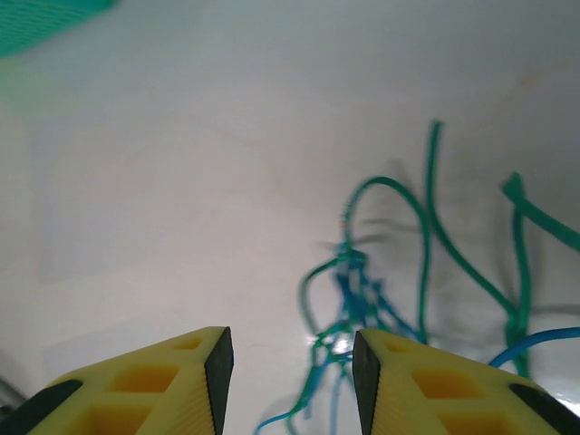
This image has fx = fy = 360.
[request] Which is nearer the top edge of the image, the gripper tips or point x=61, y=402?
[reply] The gripper tips.
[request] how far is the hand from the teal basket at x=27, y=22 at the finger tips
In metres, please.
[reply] Around 0.281 metres.
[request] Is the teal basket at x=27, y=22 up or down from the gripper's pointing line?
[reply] Up.
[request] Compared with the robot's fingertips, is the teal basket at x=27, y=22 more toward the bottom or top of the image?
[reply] Top.
